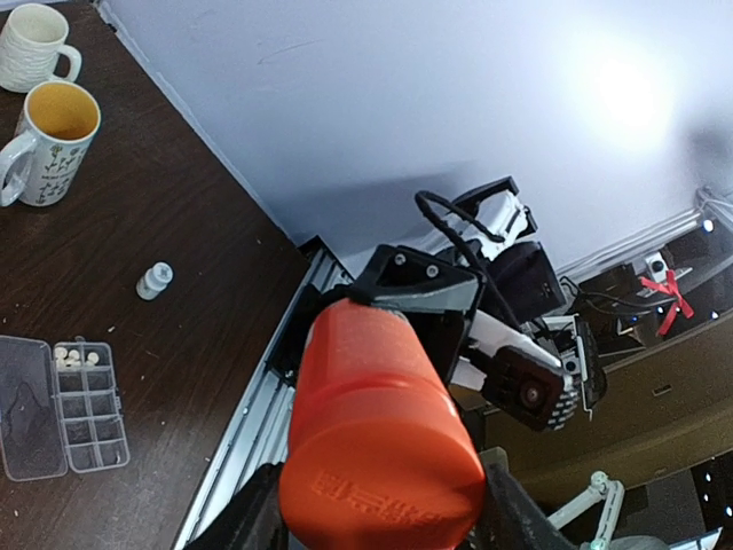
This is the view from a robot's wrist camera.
Splitting the photo into two halves along a vertical line through the gripper, is the small white bottle at pixel (158, 275) found in the right or left part? Return JSON.

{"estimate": "left"}

If each object's y is its pixel distance from the top edge of the image, which is nearer zero, the small white bottle at pixel (158, 275) or the orange bottle at pixel (383, 472)? Return JSON.

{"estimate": "the small white bottle"}

In a photo editor, should I drag the orange bottle at pixel (383, 472) right or left to bring it horizontally closer to the small white bottle at pixel (158, 275)? Return JSON.

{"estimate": "left"}

Which of the orange bottle at pixel (383, 472) or the small white bottle at pixel (158, 275) would a ball rolled straight from the camera at constant speed take longer to hit, if aimed at each in turn? Return JSON.

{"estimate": "the small white bottle"}

